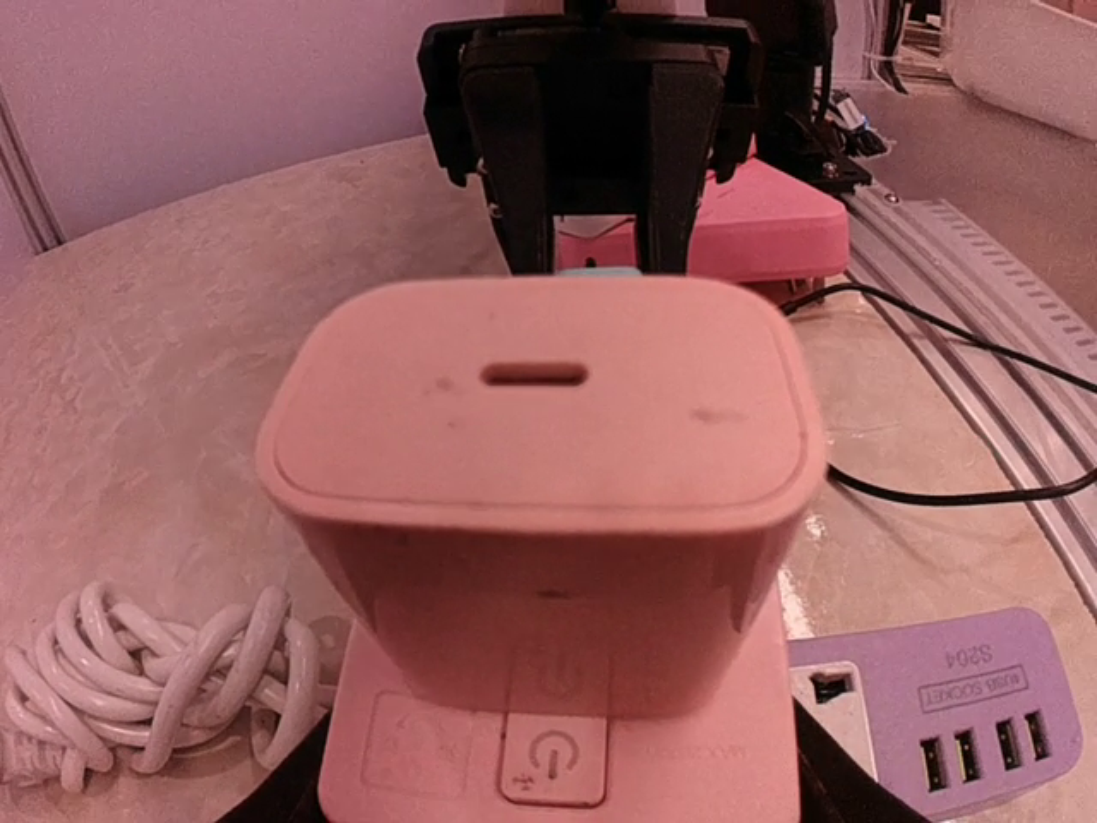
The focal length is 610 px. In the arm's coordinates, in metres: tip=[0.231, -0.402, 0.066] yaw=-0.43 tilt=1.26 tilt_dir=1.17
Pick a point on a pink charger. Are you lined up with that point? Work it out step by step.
Pink charger: at (551, 479)
Where the gripper would land if lowered vertically: (557, 712)
Error right in the image ≈ 0.007 m
Error up in the image ≈ -0.007 m (measured parallel to the ground, though from here the point appears above the landing spot)
Image right, in the arm's axes = (cos(yaw), sin(yaw)) = (cos(-0.43), sin(-0.43)) = (0.909, -0.417)
Image up, in the arm's axes = (-sin(yaw), cos(yaw)) = (0.417, 0.909)
Move = error right × image right + error up × image up = 0.007 × (0.909, -0.417) + (-0.007) × (0.417, 0.909) = (0.003, -0.009) m
New position = tip + move = (0.231, -0.402) + (0.003, -0.009) = (0.234, -0.411) m
Distance to move = √(0.003² + (-0.009)²) = 0.009 m
Lined up (within 0.02 m)? 0.009 < 0.02, so yes
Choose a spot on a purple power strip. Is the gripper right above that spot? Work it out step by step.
Purple power strip: at (969, 703)
Where the gripper would land if lowered vertically: (557, 712)
Error right in the image ≈ 0.093 m
Error up in the image ≈ -0.004 m
Image right, in the arm's axes = (cos(yaw), sin(yaw)) = (cos(-0.43), sin(-0.43)) = (0.909, -0.417)
Image up, in the arm's axes = (-sin(yaw), cos(yaw)) = (0.417, 0.909)
Move = error right × image right + error up × image up = 0.093 × (0.909, -0.417) + (-0.004) × (0.417, 0.909) = (0.083, -0.042) m
New position = tip + move = (0.231, -0.402) + (0.083, -0.042) = (0.314, -0.444) m
Distance to move = √(0.083² + (-0.042)²) = 0.093 m
Lined up (within 0.02 m)? 0.093 ≥ 0.02, so no
